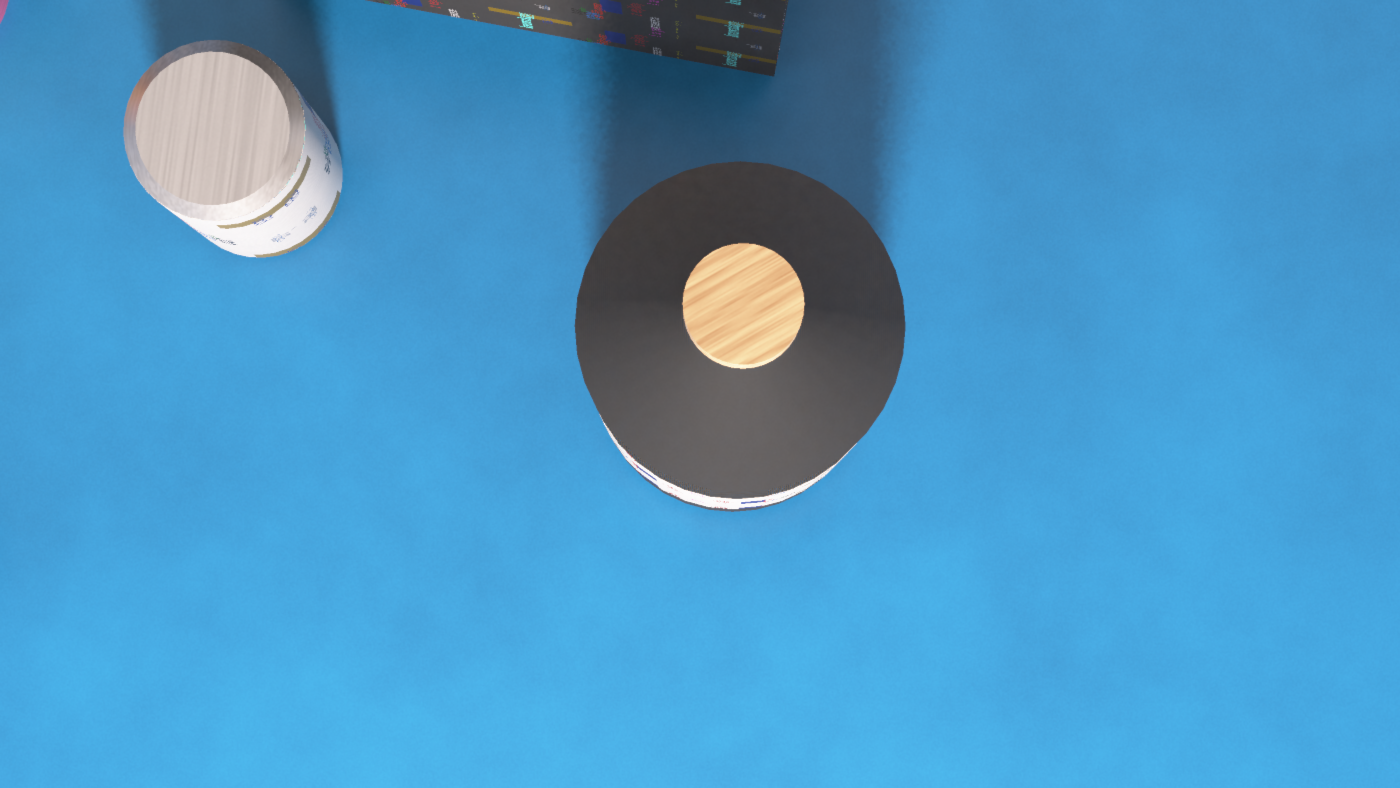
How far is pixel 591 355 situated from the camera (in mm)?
1066

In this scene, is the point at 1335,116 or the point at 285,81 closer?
the point at 285,81

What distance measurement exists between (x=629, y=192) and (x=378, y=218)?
0.082 m

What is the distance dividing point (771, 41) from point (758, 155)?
3.30 inches

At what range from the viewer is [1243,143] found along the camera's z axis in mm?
1310

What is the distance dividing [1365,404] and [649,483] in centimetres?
23.3

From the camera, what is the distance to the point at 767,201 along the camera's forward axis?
1.052 m

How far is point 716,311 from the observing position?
99.5 cm

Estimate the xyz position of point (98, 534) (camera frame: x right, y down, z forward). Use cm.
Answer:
(-19.4, 4.5, 130.3)

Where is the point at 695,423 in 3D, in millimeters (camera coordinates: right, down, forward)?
(-1, 8, 1045)

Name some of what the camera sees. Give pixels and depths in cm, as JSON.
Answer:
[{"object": "bottle", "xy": [739, 333], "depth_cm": 99.5}]

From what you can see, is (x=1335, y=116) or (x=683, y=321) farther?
(x=1335, y=116)

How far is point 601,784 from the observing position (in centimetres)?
129.9

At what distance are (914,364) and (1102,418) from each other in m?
0.063

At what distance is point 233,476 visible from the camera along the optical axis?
1.304 meters

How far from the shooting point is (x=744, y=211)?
1.044 m

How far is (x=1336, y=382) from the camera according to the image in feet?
4.284
